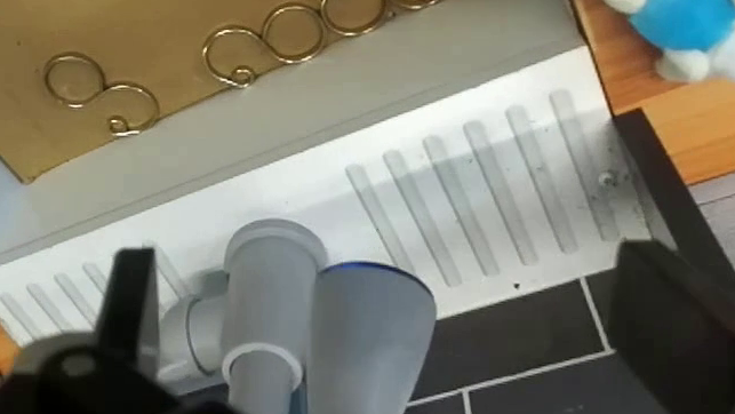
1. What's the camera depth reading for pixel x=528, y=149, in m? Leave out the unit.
0.365
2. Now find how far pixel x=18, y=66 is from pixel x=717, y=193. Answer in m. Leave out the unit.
0.350
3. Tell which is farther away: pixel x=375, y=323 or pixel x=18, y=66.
pixel x=18, y=66
